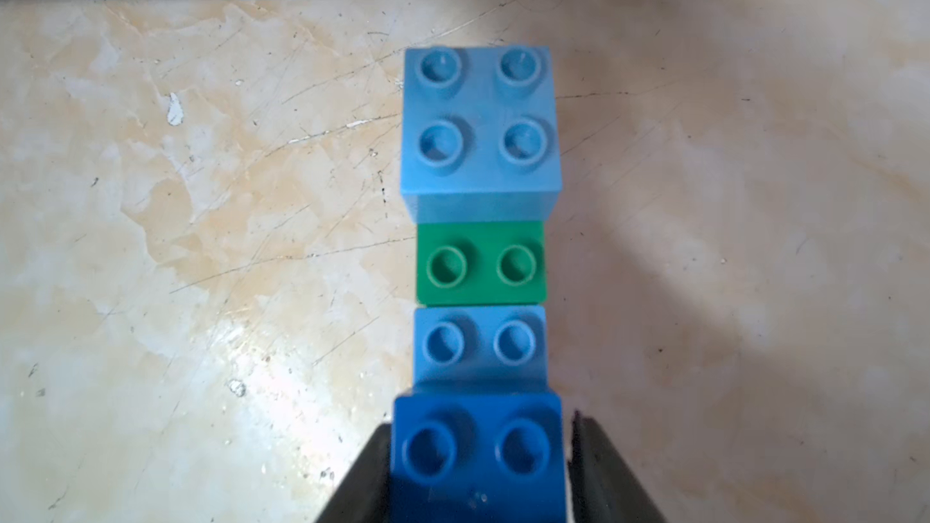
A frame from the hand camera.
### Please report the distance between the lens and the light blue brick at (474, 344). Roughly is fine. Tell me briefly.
Roughly 9 centimeters.

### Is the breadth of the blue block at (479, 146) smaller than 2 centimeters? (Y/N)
N.

